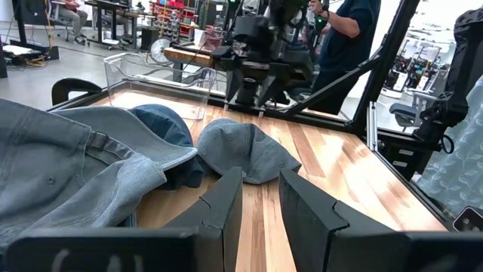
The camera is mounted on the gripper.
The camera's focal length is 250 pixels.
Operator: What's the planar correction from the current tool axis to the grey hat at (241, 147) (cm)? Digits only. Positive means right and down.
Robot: [-1.4, 10.6]
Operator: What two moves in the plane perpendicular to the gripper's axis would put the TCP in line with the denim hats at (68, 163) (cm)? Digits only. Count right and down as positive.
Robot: [-21.0, 6.5]
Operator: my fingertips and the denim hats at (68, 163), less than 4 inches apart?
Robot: No.
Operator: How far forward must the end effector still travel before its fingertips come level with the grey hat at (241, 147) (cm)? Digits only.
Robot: 30.2
